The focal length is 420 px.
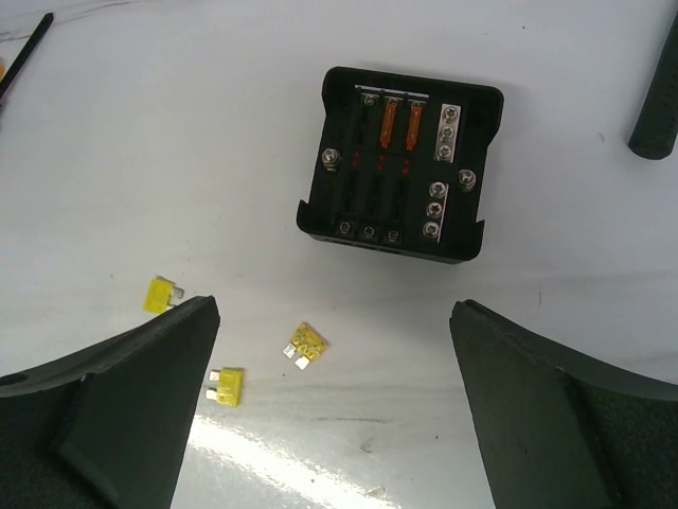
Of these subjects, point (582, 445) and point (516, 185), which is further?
point (516, 185)

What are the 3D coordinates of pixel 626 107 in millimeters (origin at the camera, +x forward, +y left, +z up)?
(223, -154, 81)

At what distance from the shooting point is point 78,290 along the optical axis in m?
0.245

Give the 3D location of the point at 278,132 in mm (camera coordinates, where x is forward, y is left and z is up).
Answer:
(241, 37, 73)

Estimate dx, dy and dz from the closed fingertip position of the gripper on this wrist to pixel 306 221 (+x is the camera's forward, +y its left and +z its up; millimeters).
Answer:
(56, 12, 36)

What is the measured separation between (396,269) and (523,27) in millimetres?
155

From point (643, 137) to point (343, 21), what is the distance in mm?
175

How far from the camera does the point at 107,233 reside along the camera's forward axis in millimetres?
246

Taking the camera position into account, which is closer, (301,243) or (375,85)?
(375,85)

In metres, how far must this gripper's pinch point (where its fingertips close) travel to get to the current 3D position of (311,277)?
0.083

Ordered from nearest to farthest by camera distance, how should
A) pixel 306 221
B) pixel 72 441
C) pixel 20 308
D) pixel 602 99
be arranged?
pixel 72 441 → pixel 306 221 → pixel 602 99 → pixel 20 308

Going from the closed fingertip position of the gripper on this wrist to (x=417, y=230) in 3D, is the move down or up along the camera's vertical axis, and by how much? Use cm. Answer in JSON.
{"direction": "up", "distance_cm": 3.1}

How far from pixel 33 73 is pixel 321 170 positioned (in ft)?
0.662

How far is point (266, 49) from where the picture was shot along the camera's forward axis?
0.247 meters

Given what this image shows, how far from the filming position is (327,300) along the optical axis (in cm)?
22.9

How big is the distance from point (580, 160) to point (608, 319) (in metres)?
0.086

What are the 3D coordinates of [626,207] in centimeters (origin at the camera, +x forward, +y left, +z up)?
(21.8, -15.1, 2.6)

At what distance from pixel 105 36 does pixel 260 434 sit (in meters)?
0.259

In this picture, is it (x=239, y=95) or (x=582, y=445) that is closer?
(x=582, y=445)

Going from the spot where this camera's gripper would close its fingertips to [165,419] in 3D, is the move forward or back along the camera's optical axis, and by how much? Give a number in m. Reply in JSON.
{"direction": "back", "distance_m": 0.042}

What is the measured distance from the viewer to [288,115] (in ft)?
0.792

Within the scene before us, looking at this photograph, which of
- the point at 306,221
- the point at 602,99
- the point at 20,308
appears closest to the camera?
the point at 306,221

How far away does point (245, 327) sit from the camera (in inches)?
9.15

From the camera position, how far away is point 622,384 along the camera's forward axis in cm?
7.3

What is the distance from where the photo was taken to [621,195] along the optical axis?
0.719 feet

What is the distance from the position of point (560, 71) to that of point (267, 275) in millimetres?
198

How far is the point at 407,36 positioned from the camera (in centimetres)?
23.9
